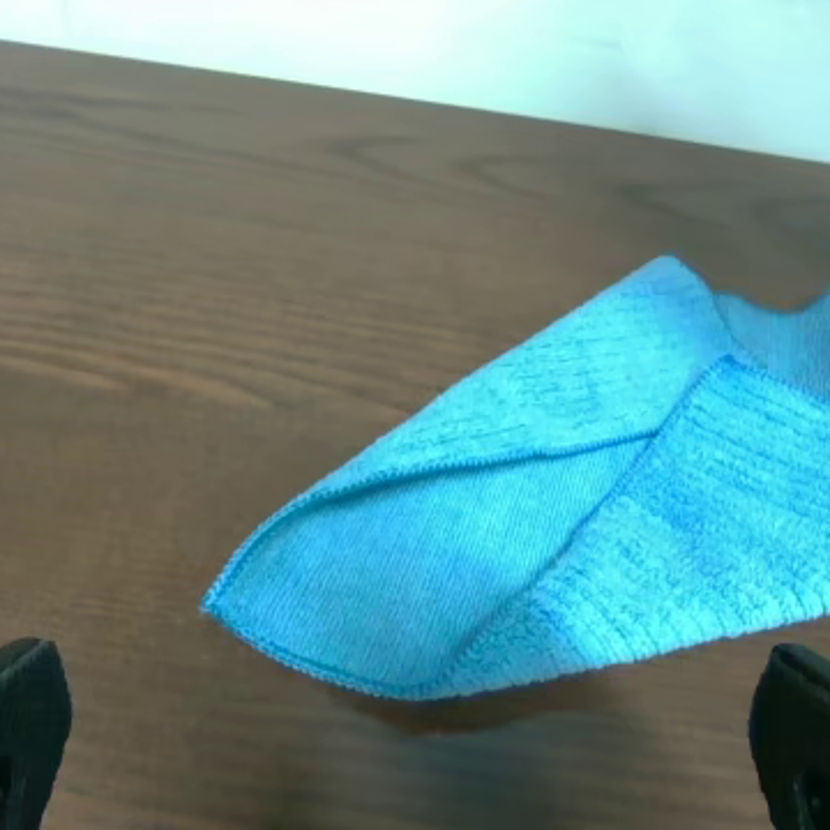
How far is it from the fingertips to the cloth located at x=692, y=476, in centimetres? 24.2
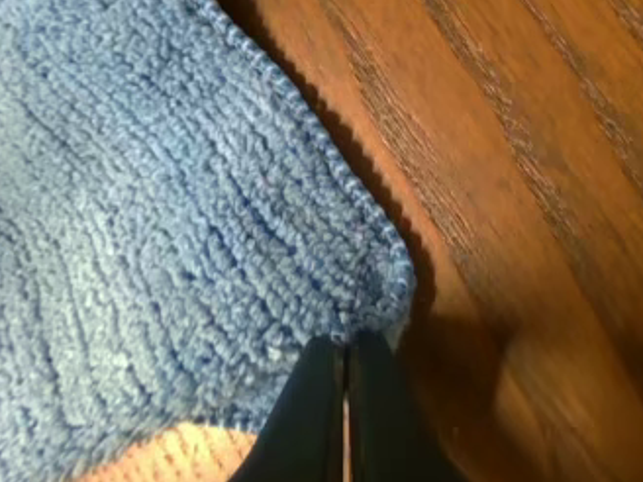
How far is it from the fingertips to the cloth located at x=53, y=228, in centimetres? 6.3
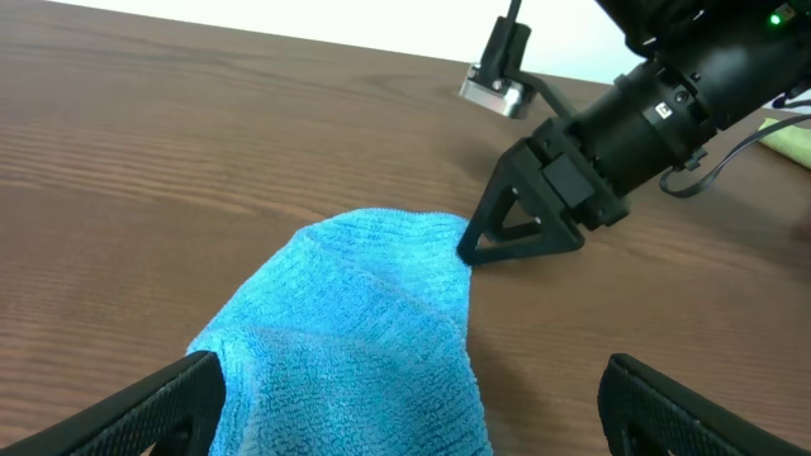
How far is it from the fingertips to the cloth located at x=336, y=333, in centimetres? 13.1
